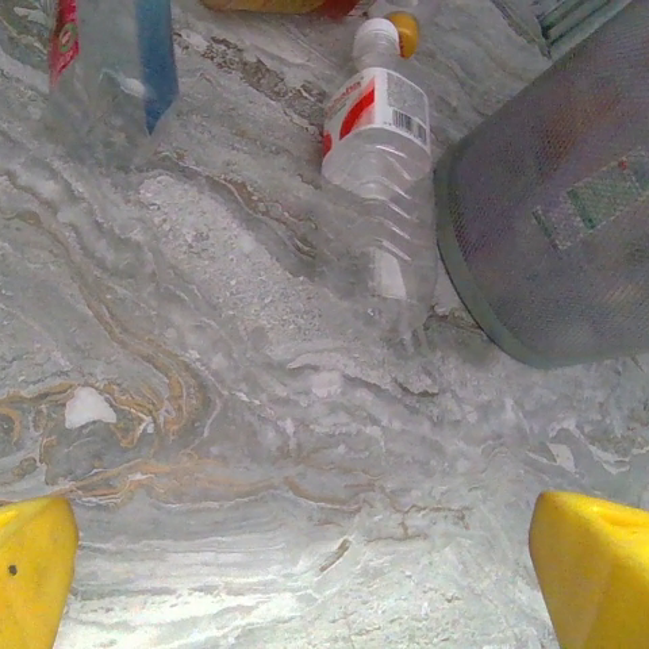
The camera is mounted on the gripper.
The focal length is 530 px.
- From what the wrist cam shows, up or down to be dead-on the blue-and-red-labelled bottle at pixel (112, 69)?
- up
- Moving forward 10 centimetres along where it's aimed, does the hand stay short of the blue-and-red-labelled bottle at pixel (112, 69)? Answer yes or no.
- yes
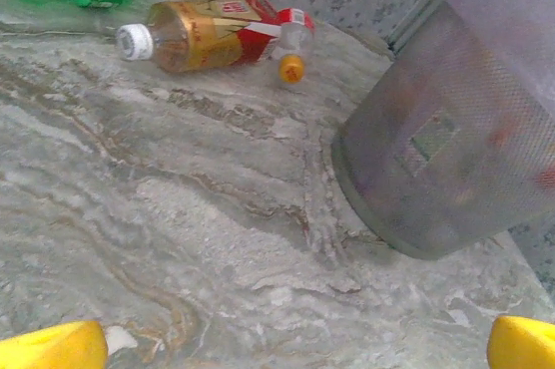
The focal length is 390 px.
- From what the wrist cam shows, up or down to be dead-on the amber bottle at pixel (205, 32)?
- up
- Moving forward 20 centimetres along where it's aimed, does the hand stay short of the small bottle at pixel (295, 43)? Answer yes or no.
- yes
